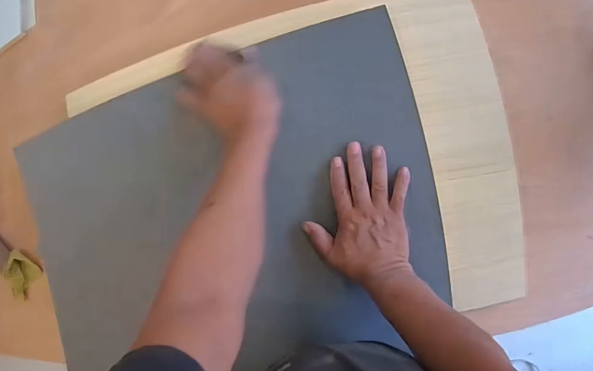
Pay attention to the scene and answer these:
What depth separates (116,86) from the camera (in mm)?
541

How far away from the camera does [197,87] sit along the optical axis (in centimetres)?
51.2

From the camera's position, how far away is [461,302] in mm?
500

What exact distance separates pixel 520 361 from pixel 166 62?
1.641 meters

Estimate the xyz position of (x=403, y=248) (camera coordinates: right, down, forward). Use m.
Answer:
(0.143, 0.082, 0.487)

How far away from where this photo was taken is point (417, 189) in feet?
1.656

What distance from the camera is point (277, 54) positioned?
1.622 feet

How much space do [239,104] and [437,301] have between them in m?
0.342

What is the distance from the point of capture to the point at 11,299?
640 mm

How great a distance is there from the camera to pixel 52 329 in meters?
0.636

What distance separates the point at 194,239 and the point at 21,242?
532 mm

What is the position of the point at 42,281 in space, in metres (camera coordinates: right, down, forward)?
(-0.514, 0.194, 0.631)

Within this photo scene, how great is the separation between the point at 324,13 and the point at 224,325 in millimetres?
406

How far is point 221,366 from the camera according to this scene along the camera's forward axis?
11.72 inches

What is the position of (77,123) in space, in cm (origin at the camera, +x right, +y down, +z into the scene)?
(-36.8, -11.2, 56.4)

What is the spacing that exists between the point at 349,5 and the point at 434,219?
311mm

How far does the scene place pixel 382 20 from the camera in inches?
18.82

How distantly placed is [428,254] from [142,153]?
17.56 inches
